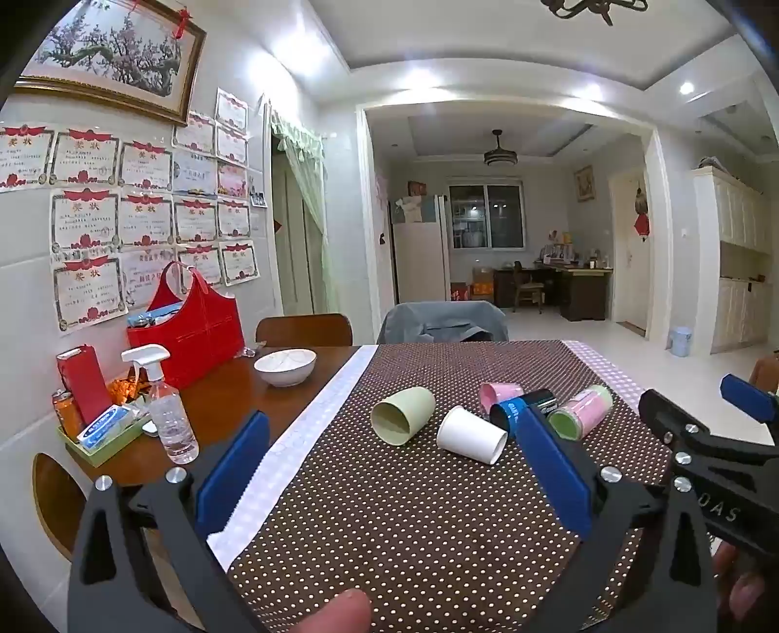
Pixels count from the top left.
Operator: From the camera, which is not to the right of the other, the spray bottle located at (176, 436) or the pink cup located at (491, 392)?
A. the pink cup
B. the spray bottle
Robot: B
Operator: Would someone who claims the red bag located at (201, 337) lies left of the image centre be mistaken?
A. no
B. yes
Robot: A
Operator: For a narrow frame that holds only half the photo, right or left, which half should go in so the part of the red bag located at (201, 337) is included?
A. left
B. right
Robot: A
